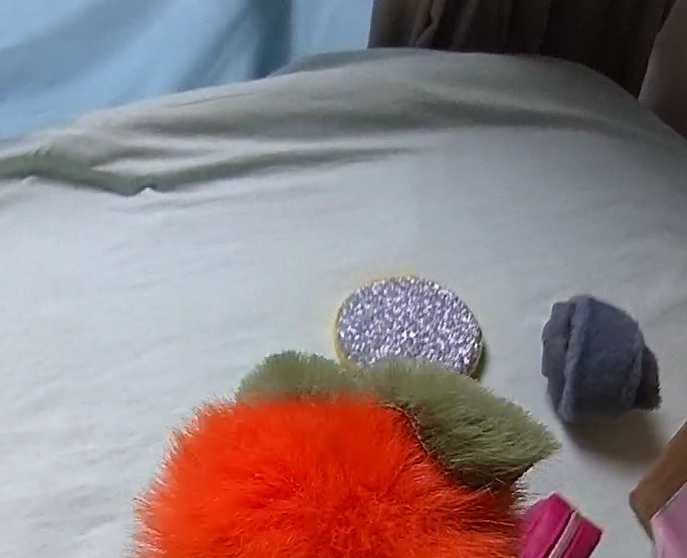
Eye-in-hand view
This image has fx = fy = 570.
What depth would a depth sensor at the camera report for point x=614, y=556? Give it in centimeters. A rough figure will do.
Answer:
Approx. 30 cm.
What is the depth value of point x=29, y=82? Give it in centimeters. A rough figure will do.
Answer:
Approx. 71 cm.
Tell me the distance from the viewpoint to point x=126, y=362. Give it in centimeters. A rough figure will do.
Answer:
Approx. 39 cm.
Find the distance between point x=29, y=82 and point x=674, y=387. Give it in centimeters. A rough figure will do.
Answer:
Approx. 87 cm.
What's the distance to point x=532, y=220 from the camera position? Give it in centimeters. A rough figure will do.
Answer:
Approx. 54 cm.
